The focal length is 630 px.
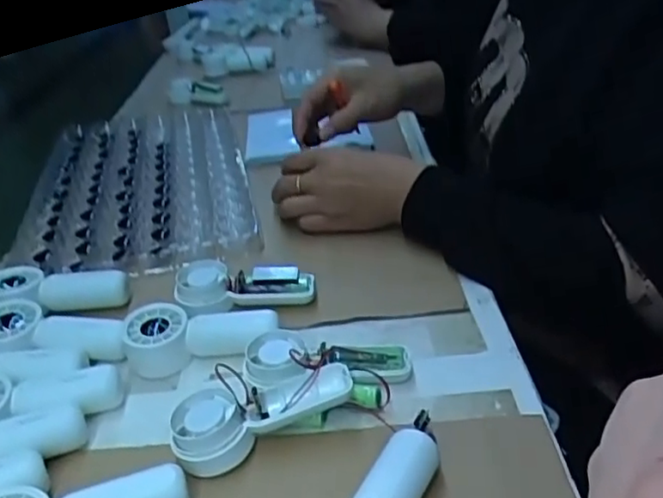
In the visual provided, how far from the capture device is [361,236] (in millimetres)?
576

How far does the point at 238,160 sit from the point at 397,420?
41.5cm

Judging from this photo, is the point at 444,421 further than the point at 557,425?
No

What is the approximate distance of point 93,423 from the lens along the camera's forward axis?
1.381ft

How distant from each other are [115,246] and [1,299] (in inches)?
5.13

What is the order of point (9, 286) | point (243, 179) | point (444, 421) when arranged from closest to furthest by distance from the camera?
point (444, 421)
point (9, 286)
point (243, 179)

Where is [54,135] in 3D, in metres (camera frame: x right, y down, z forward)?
(-0.355, -0.146, 0.811)

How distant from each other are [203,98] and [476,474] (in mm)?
749

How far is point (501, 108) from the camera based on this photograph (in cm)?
56.5

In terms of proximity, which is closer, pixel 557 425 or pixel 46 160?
pixel 557 425

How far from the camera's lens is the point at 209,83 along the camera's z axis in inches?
38.91

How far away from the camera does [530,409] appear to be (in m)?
0.394

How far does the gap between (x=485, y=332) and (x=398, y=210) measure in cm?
14.9

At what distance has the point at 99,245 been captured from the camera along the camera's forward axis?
597 millimetres

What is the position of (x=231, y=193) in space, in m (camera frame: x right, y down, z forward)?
(-0.107, -0.059, 0.673)

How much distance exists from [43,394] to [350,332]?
0.701 feet

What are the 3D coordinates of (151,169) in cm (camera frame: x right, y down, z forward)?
(-20.8, -9.2, 73.0)

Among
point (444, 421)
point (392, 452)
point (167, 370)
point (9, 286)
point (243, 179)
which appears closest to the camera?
point (392, 452)

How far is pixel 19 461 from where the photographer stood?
0.355 m

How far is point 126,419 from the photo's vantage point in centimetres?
42.6

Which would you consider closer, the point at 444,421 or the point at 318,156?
the point at 444,421

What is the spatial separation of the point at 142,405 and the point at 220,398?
8.3 cm

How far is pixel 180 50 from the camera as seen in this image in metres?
1.216
